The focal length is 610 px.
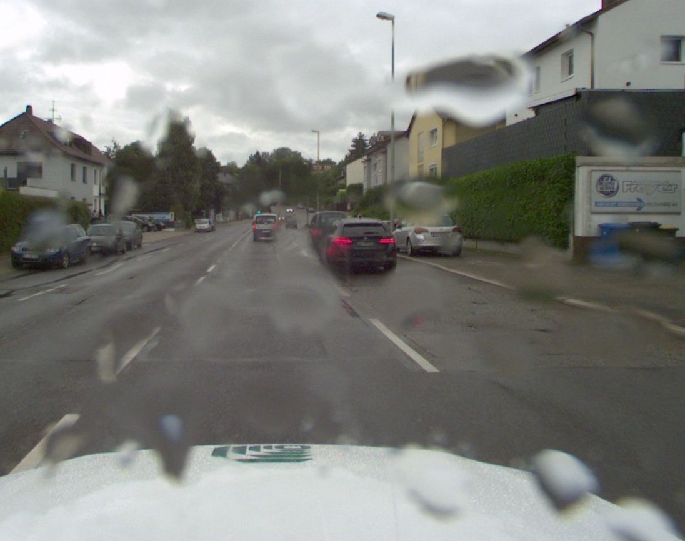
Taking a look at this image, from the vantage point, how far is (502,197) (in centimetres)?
2221

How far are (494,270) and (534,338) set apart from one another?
928cm

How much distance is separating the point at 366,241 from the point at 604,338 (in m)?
8.40

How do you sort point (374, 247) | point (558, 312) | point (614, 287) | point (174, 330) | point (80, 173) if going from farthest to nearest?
point (80, 173) > point (374, 247) > point (614, 287) > point (558, 312) > point (174, 330)

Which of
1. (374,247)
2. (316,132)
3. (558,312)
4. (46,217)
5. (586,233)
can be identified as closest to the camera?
(558,312)

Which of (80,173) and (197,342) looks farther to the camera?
(80,173)

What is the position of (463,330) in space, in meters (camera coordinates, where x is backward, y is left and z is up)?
(-8.47, -1.53, -0.76)

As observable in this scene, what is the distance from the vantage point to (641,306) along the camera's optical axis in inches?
388

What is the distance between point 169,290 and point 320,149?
4975 centimetres

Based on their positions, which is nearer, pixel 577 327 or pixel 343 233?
pixel 577 327

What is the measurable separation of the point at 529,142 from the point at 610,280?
9203 mm

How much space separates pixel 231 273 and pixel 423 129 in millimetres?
38698

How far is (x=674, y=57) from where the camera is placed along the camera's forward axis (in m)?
26.0

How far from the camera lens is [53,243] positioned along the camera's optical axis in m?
18.8

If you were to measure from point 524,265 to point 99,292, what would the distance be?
11.7 m

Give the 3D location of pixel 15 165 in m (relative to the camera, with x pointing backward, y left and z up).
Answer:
(-44.92, 26.28, 8.22)

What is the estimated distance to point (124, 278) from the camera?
15558 millimetres

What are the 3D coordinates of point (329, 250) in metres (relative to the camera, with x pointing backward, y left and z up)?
(-15.91, 0.41, 0.54)

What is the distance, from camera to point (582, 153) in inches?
723

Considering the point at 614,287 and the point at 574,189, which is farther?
the point at 574,189

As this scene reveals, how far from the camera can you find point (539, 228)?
64.3 ft

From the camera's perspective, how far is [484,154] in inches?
1026

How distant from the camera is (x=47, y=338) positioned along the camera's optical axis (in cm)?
747
